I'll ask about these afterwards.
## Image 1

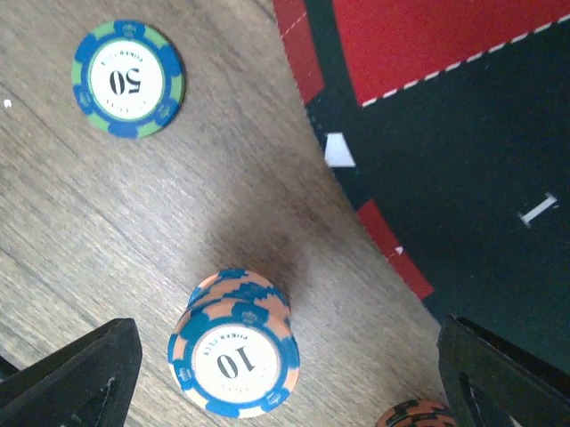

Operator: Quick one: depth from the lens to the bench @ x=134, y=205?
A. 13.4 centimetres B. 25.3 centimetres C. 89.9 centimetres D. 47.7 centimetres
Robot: A
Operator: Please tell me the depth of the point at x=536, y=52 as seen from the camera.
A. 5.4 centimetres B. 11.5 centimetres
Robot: B
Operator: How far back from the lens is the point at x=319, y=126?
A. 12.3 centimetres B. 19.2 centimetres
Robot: A
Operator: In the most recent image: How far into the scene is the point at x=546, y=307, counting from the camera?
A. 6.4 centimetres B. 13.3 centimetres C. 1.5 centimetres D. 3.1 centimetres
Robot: B
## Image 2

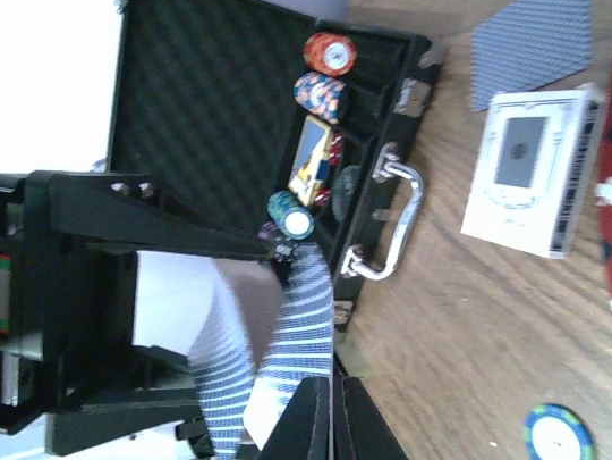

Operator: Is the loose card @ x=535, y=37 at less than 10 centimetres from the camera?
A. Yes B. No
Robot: B
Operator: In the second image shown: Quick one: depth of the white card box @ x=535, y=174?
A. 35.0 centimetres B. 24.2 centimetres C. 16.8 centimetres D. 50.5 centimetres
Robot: B
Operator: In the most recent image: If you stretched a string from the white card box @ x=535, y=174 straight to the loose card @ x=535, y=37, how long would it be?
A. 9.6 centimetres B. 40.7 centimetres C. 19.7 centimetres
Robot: A
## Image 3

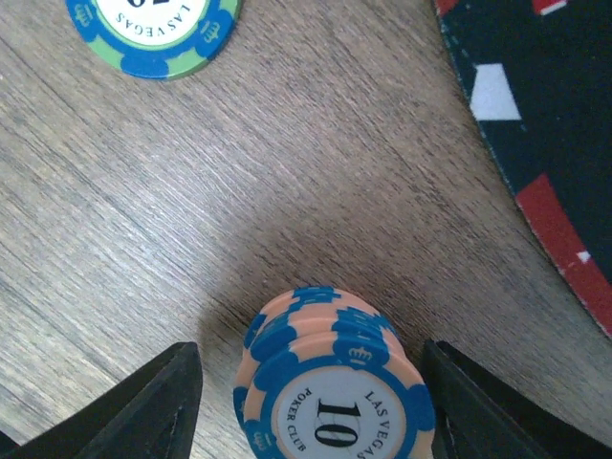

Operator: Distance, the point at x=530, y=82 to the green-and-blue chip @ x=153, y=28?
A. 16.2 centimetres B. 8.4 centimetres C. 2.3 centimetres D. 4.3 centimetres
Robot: B
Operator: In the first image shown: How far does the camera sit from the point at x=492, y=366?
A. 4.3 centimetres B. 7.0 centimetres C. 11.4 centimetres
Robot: B
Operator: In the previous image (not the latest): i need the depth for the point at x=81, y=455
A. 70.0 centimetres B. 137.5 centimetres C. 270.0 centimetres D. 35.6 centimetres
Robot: D
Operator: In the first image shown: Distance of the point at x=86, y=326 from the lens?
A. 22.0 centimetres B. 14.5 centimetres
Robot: B
